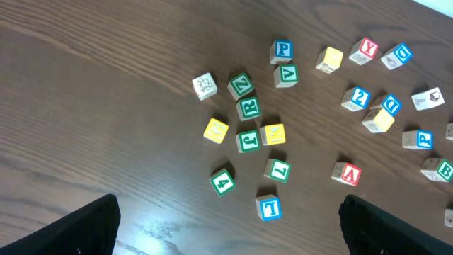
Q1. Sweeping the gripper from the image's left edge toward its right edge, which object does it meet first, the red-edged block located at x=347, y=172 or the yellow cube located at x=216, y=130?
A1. The yellow cube.

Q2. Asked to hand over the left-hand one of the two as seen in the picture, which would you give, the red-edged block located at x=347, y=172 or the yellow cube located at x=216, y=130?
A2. The yellow cube.

